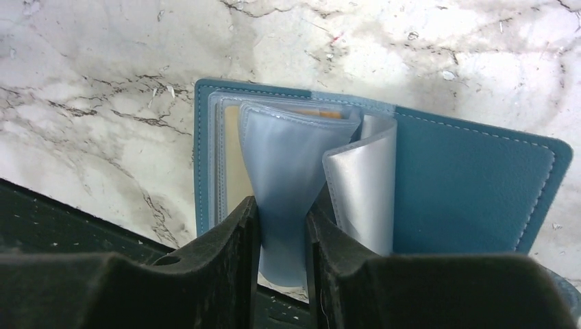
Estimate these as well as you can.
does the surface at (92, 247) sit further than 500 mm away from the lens no
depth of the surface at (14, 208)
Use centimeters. 20.5 cm
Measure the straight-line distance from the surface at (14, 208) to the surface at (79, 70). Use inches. 4.8 in
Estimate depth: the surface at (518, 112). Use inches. 5.1 in
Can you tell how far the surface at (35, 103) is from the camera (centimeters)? 17.2 cm
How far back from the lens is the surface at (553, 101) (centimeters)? 12.6 cm
